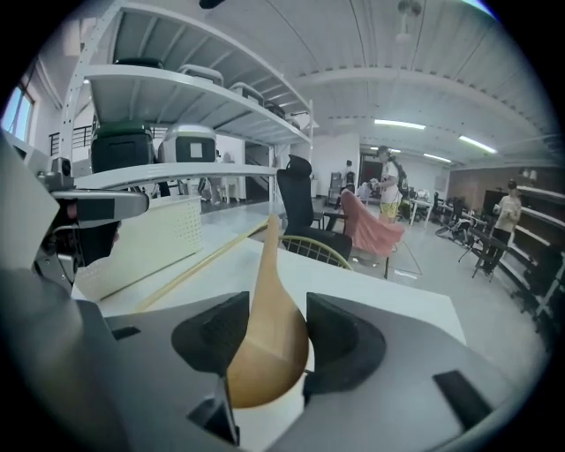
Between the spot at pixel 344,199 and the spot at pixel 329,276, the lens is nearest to the spot at pixel 329,276.
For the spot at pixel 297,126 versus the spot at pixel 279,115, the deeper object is the spot at pixel 297,126.
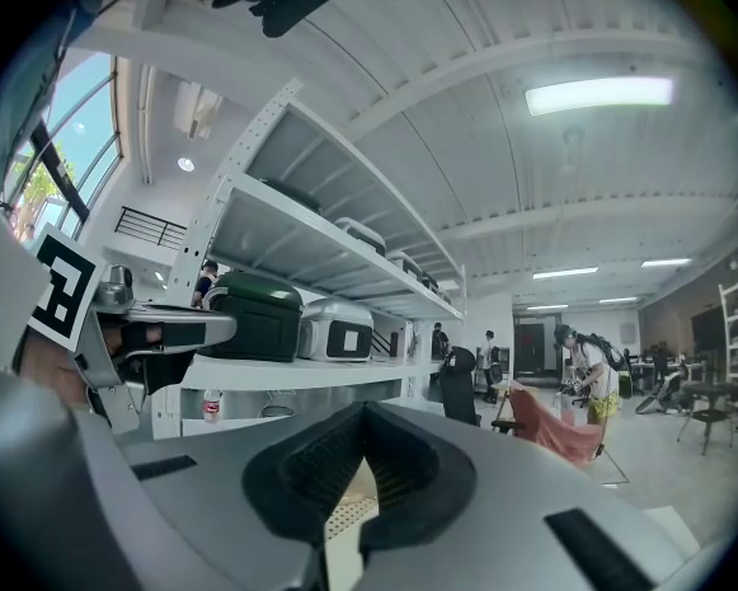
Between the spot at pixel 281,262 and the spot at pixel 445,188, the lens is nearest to the spot at pixel 281,262.
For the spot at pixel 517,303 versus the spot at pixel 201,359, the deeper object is the spot at pixel 517,303.
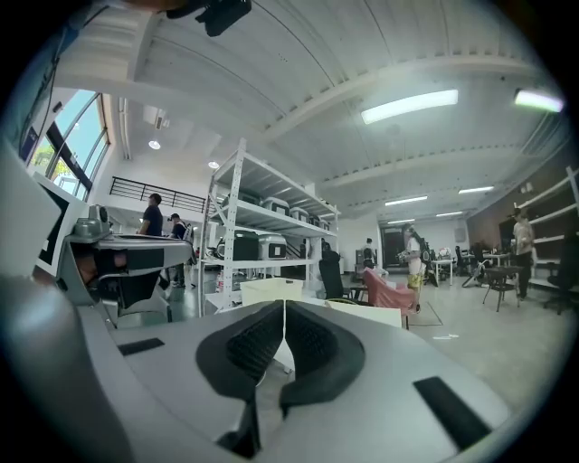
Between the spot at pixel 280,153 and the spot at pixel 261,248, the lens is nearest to the spot at pixel 261,248.
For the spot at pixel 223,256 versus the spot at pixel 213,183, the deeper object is the spot at pixel 213,183.
